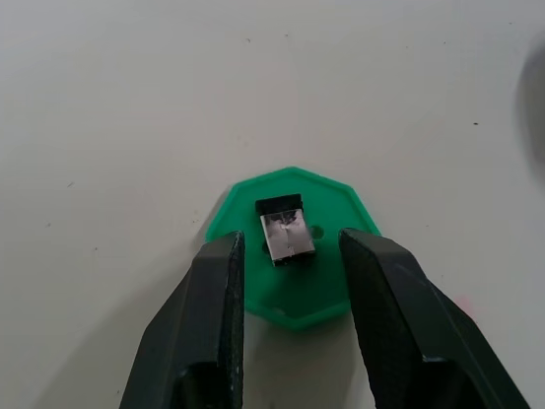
Depth ordering question: the spot at column 519, row 163 in front of the receiver at column 284, row 232 relative to the camera? (yes/no)
Answer: No
How far away does the flat green octagonal tray at column 321, row 198 sit from the point where this was shot? I need it in mm.
Answer: 119 millimeters
Looking at this photo, what's the depth of the spot at column 2, row 402? I need it in mm.
Answer: 89 millimeters
what's the real distance the flat green octagonal tray at column 321, row 198 to the spot at column 394, row 310
I need it in mm.
Answer: 56 millimeters
